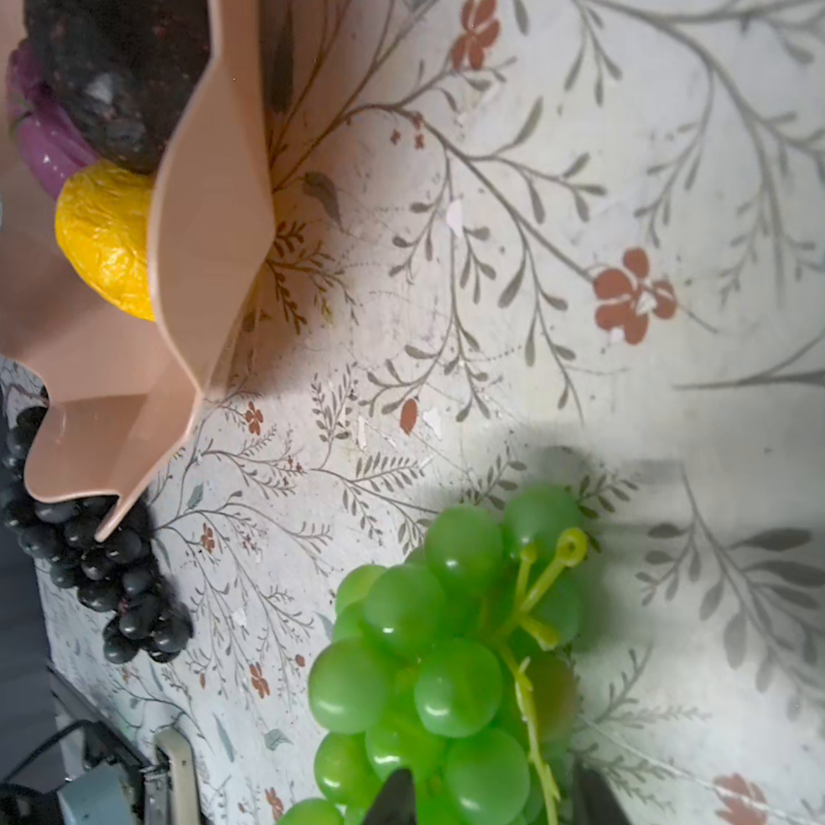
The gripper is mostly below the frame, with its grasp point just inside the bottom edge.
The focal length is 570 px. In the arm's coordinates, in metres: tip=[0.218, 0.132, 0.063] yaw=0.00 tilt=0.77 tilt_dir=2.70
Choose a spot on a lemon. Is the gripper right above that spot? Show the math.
Lemon: pixel (103, 204)
Where the gripper would land: (639, 677)
Gap right in the image ~ -0.173 m
Gap up in the image ~ 0.119 m
Image right, in the arm's axes = (cos(yaw), sin(yaw)) = (cos(0.00), sin(0.00)) = (1.000, 0.000)
Image up, in the arm's axes = (-sin(yaw), cos(yaw)) = (0.000, 1.000)
Move = gap right * image right + gap up * image up = -0.173 * (1.000, 0.000) + 0.119 * (0.000, 1.000) = (-0.173, 0.119) m
New position = tip + move = (0.218, 0.132) + (-0.173, 0.119) = (0.045, 0.251) m
Distance to move = sqrt((-0.173)**2 + 0.119**2) = 0.210 m
Lined up (within 0.02 m)? 0.210 >= 0.02, so no
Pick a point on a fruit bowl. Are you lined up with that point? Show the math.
Fruit bowl: pixel (126, 372)
Where the gripper would land: (639, 677)
Gap right in the image ~ -0.239 m
Gap up in the image ~ 0.068 m
Image right, in the arm's axes = (cos(yaw), sin(yaw)) = (cos(0.00), sin(0.00)) = (1.000, 0.000)
Image up, in the arm's axes = (-sin(yaw), cos(yaw)) = (0.000, 1.000)
Move = gap right * image right + gap up * image up = -0.239 * (1.000, 0.000) + 0.068 * (0.000, 1.000) = (-0.239, 0.068) m
New position = tip + move = (0.218, 0.132) + (-0.239, 0.068) = (-0.021, 0.200) m
Distance to move = sqrt((-0.239)**2 + 0.068**2) = 0.248 m
Lined up (within 0.02 m)? 0.248 >= 0.02, so no
